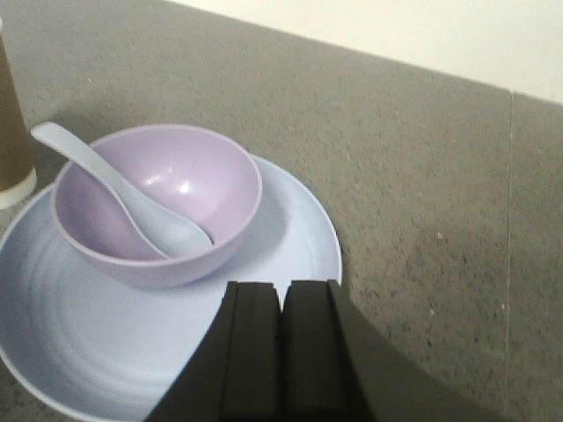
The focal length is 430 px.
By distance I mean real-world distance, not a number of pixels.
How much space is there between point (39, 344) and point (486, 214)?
35.8 centimetres

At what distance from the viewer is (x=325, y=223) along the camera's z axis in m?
0.33

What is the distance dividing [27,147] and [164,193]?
0.378 ft

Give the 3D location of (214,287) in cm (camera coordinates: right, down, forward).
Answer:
(-4.5, 6.3, 30.1)

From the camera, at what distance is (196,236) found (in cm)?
32.4

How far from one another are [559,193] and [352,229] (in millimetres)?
220

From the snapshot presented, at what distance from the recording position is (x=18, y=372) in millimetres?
234

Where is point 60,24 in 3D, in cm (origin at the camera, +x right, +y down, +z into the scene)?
(-29.1, -23.0, 58.3)

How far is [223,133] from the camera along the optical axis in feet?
1.45

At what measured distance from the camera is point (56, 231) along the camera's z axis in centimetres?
31.5

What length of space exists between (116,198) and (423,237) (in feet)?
0.79

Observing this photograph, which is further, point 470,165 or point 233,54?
point 233,54

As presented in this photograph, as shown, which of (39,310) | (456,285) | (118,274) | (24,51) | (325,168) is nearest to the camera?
(118,274)

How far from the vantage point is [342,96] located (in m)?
0.52

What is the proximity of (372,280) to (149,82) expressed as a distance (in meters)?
0.34

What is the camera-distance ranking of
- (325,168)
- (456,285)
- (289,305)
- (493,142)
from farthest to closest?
(493,142) > (325,168) > (456,285) > (289,305)

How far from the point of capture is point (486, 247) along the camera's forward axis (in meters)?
0.36

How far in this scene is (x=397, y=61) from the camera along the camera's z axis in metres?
0.59

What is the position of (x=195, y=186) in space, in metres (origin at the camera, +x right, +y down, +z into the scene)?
(-0.067, -0.008, 0.347)

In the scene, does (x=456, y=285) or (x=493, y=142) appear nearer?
(x=456, y=285)

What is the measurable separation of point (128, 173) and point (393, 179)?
0.24 metres

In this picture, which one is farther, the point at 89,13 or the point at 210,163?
the point at 89,13

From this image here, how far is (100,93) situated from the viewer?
1.555ft
